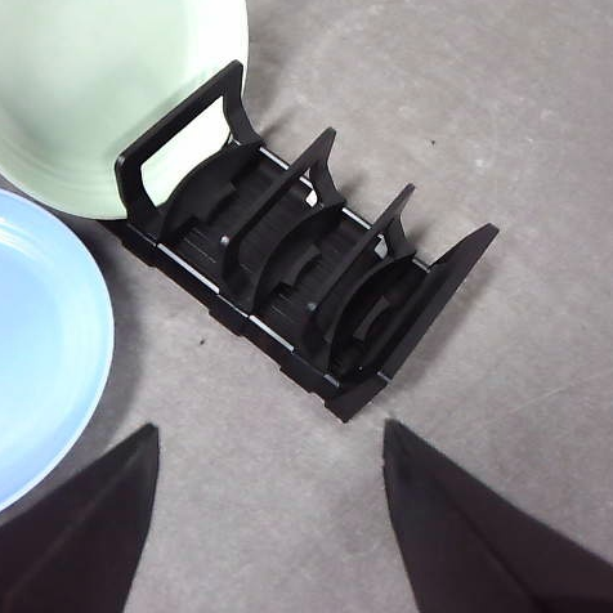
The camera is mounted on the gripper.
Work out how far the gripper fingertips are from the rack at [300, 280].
24.9cm.
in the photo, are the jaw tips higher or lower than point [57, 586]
Higher.
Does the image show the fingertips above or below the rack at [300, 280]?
Below.
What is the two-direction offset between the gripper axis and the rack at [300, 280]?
Right: 1.9cm / down: 4.8cm.
